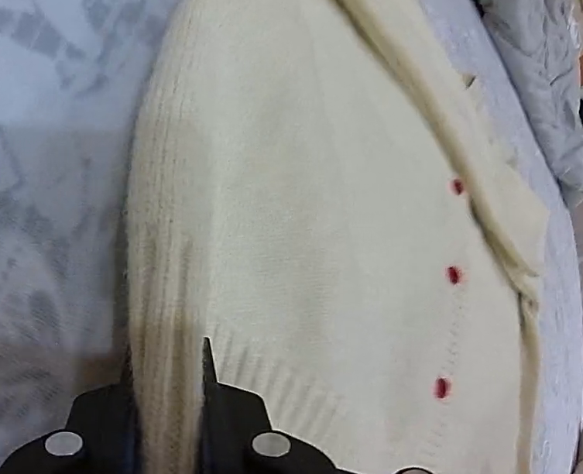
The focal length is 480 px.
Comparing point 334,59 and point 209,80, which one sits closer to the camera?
point 209,80

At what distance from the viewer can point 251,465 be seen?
7.7 cm

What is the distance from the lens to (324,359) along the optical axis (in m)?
0.19

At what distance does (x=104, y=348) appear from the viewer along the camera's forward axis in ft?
0.42

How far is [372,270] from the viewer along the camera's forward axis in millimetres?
233

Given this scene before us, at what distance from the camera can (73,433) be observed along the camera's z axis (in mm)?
74

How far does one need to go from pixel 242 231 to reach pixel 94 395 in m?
0.09

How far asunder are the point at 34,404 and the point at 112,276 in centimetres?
4.5

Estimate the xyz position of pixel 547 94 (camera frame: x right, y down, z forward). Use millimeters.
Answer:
(751, -384, 1182)

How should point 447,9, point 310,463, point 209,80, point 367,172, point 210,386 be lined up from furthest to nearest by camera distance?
point 447,9, point 367,172, point 209,80, point 210,386, point 310,463

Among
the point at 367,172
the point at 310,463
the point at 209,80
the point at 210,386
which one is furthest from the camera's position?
the point at 367,172

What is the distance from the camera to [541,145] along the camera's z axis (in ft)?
3.86

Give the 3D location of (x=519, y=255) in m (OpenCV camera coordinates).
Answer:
(0.236, 0.019, 0.450)

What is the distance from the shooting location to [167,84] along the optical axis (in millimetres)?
146

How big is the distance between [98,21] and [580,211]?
253.6 centimetres

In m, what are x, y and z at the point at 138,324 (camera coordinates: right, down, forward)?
(-0.036, 0.021, 0.109)

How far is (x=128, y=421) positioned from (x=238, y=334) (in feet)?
0.23

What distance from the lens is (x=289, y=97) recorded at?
21.0cm

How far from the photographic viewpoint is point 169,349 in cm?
10.6

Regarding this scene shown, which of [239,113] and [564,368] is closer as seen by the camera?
[239,113]

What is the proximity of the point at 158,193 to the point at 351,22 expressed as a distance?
9.09 inches

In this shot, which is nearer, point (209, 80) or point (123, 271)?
point (123, 271)

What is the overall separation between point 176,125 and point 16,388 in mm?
89
